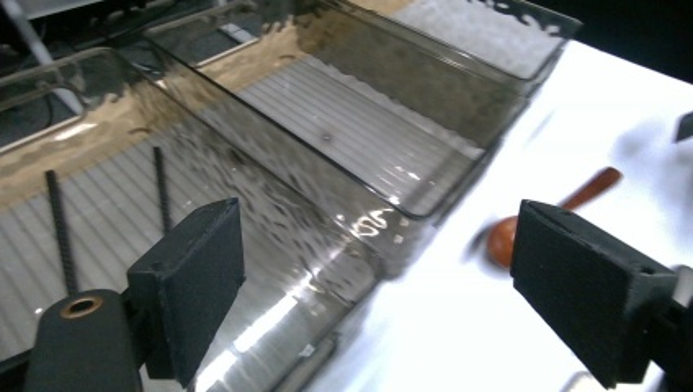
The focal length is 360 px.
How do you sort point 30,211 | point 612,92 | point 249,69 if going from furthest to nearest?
point 612,92, point 249,69, point 30,211

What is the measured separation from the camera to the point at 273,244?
9.82 inches

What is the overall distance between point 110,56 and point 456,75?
10.59 inches

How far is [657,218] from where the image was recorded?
0.985ft

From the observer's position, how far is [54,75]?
0.795 ft

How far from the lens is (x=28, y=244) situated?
23.7cm

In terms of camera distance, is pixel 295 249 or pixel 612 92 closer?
pixel 295 249

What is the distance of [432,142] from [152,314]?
29.9 centimetres

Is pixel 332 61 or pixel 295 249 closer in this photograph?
pixel 295 249

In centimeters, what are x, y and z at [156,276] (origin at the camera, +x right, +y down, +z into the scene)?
(-3.4, 1.4, 6.2)

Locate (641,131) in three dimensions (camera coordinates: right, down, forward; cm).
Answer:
(31.1, -6.9, 37.1)

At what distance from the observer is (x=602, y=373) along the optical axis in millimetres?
69

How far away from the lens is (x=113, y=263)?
0.233 metres

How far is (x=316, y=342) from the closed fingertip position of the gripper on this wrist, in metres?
0.067

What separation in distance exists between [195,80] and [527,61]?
353mm

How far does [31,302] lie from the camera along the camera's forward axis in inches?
8.44

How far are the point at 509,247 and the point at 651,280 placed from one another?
198 millimetres

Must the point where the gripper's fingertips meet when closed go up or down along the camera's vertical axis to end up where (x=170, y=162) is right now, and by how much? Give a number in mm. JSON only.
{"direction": "up", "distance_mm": 35}

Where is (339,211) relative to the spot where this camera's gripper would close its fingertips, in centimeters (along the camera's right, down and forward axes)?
(-1.4, 0.2, 11.6)

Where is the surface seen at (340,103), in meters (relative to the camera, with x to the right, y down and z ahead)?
(-0.006, -0.094, 0.358)

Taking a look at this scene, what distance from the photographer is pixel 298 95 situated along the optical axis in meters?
0.363

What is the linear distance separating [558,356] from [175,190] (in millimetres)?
291

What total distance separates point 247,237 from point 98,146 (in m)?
0.150

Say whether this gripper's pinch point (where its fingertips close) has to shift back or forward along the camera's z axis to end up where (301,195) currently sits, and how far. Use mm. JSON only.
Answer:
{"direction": "forward", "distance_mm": 74}

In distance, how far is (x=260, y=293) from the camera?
229mm

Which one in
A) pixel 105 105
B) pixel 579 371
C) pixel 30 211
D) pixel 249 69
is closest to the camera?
pixel 579 371

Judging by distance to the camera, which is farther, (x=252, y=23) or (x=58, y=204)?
(x=252, y=23)
